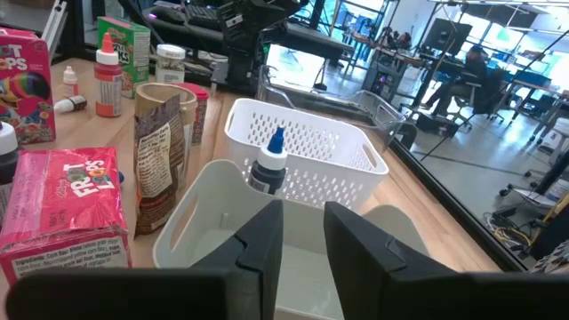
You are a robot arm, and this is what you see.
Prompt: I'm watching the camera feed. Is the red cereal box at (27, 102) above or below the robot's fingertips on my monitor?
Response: Above.

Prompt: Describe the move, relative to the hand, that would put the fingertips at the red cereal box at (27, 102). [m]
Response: left 0.295, up 0.005, forward 0.225

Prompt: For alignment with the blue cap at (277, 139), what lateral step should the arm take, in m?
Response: left 0.015

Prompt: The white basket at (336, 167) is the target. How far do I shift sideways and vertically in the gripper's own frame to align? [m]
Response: right 0.048, down 0.060

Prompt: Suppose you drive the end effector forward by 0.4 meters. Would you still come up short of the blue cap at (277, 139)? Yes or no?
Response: No.

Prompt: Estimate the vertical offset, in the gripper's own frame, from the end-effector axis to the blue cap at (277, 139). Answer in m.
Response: down 0.021

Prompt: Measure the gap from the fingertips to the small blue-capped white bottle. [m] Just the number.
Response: 0.174

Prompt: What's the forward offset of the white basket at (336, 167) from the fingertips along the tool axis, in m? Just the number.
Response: 0.194

